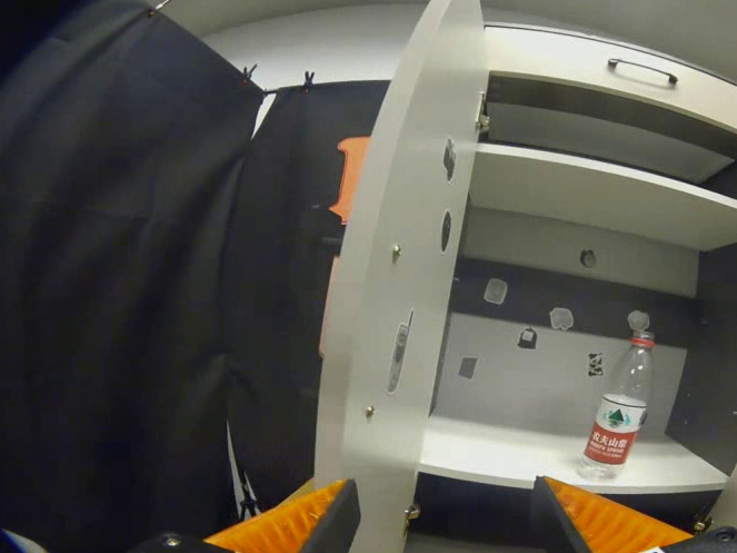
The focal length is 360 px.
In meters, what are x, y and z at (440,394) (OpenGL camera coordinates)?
(0.138, -0.266, -0.660)

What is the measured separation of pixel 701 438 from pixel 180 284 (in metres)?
1.257

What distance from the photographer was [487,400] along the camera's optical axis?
63.0 cm

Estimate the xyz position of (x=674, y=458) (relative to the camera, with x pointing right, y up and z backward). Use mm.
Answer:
(487, -339, -346)

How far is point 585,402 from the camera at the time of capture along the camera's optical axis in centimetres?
56.5

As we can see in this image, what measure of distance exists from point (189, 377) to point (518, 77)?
111.6 centimetres

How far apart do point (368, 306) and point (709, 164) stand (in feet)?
2.462

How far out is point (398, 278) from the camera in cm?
20.8

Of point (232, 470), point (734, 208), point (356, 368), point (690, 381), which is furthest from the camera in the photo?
point (232, 470)

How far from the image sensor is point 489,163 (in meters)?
0.471

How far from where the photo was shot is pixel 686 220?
409 mm

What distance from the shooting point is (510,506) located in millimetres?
499

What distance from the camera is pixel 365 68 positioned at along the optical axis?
3.750 ft

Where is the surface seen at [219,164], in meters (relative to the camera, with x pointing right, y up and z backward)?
(-0.480, 0.398, -0.999)

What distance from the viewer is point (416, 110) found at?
18.3 cm

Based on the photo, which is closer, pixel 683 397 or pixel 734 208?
pixel 734 208

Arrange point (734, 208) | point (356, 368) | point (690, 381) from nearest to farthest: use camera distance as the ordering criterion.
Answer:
1. point (356, 368)
2. point (734, 208)
3. point (690, 381)

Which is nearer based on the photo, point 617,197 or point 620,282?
point 617,197

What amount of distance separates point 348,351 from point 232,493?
126.4 cm

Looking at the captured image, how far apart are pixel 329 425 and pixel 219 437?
3.495 feet

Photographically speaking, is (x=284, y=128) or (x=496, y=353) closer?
(x=496, y=353)

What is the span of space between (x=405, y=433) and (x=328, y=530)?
199mm

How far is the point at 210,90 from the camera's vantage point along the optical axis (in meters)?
0.885
